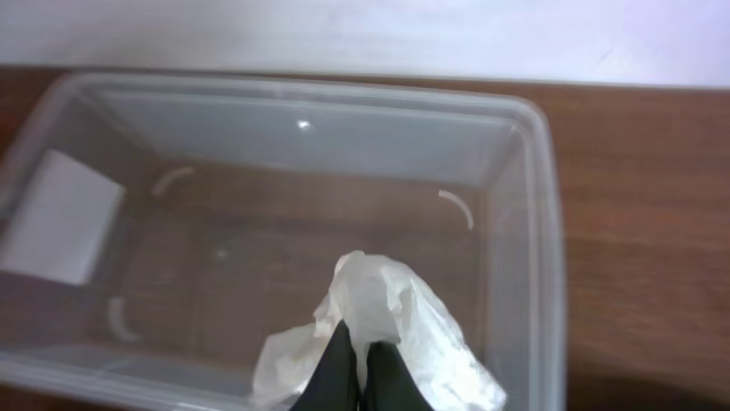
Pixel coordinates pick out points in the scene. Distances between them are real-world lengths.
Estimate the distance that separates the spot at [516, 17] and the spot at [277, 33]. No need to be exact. Just about 20 centimeters.
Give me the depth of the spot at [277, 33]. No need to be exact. 33 centimeters from the camera.
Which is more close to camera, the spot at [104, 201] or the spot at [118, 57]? The closer one is the spot at [104, 201].
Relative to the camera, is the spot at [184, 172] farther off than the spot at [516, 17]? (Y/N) Y
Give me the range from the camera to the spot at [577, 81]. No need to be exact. Looks like 35 centimeters.
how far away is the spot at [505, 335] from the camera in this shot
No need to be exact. It's roughly 27 centimeters from the lens.
